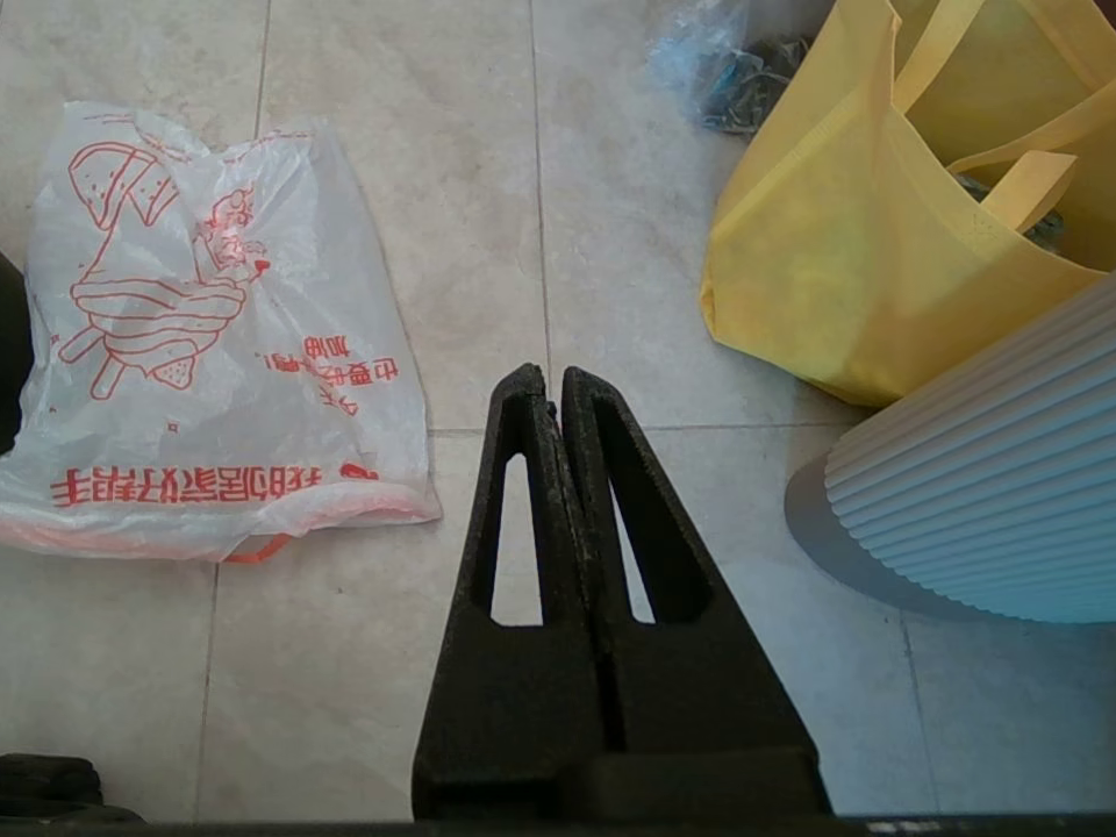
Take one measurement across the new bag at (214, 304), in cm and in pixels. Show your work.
Physical size ≈ 37.3 cm
Endpoints: (191, 560), (229, 146)
Size in the image = √((229 - 191)² + (560 - 146)²) = 416 px
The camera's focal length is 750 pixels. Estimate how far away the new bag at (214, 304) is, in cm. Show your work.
Distance from the camera = focal length · physical size / size in the image = 750 · 37.3 / 416 = 67.2 cm
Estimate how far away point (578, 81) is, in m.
0.839
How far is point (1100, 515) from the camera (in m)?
0.381
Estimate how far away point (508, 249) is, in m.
0.767
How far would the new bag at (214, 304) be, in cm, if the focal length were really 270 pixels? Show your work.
Distance from the camera = focal length · physical size / size in the image = 270 · 37.3 / 416 = 24.2 cm
